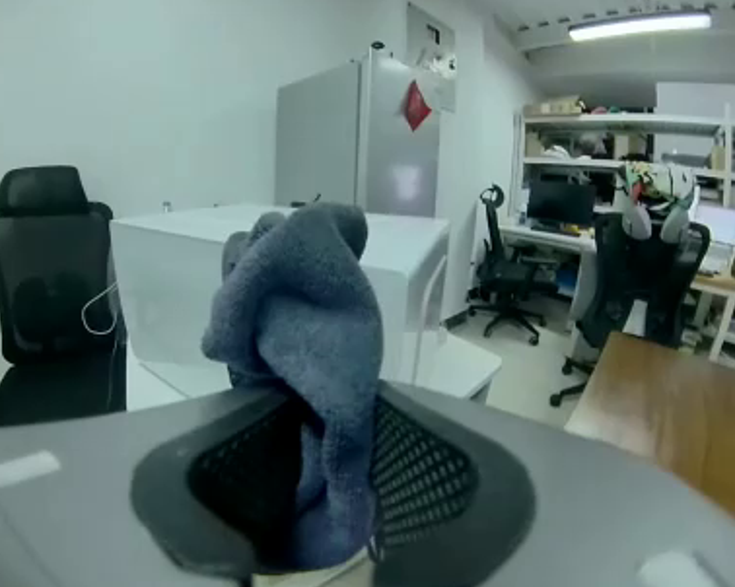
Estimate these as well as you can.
Tell me the distance from the viewpoint to the spot at (522, 185). Tell me briefly. 279.0 cm.
Is the spot at (442, 26) more than 60 cm from where the picture was taken? (yes/no) yes
Could you tell me how far apart the spot at (522, 185) and the spot at (222, 74) really are? Tell me briefly. Around 293.5 cm, point to point.
Which of the spot at (222, 74) and the spot at (96, 69) is at the front, depth-wise? Tell me briefly. The spot at (96, 69) is nearer.
Could you estimate how far the spot at (150, 181) is from the camera? Tell me briefly. That's 95.2 cm.
Would you say the spot at (247, 164) or the spot at (90, 292) is farther from the camera? Tell me briefly. The spot at (247, 164) is further away.
